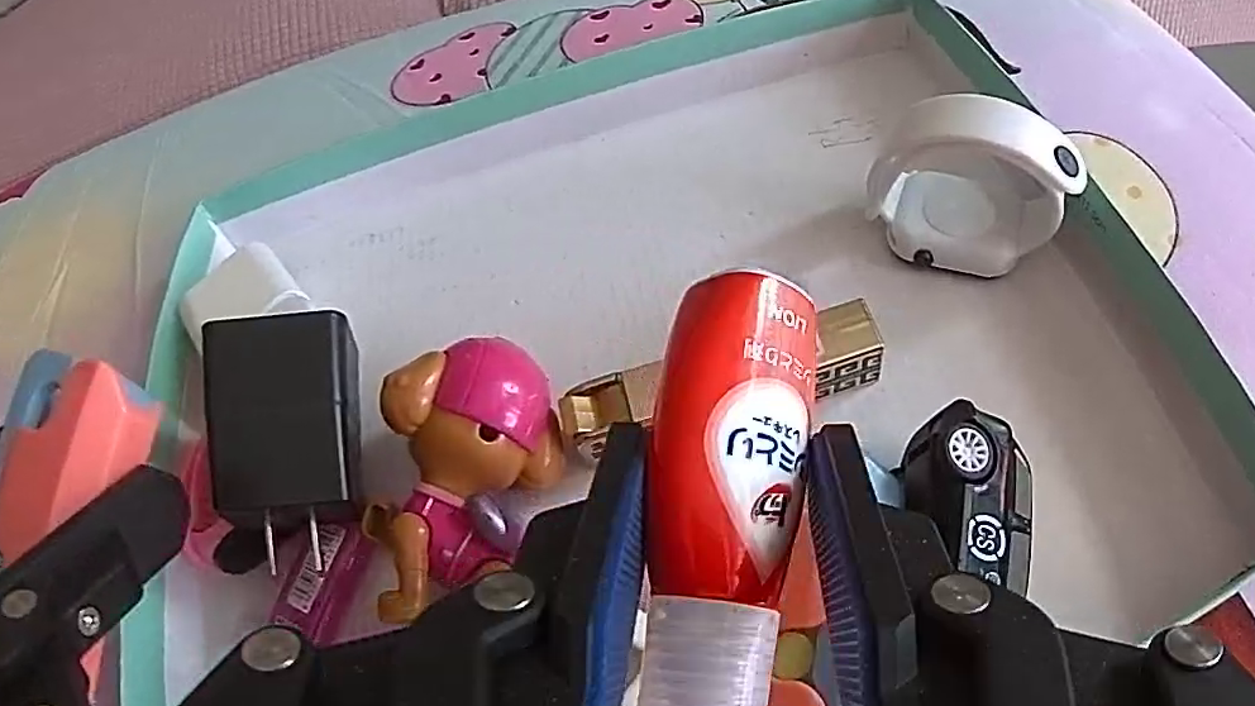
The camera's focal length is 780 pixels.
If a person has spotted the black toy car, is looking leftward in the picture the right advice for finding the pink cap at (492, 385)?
yes

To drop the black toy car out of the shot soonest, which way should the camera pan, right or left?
left

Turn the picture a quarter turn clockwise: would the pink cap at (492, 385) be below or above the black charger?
below

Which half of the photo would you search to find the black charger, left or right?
left

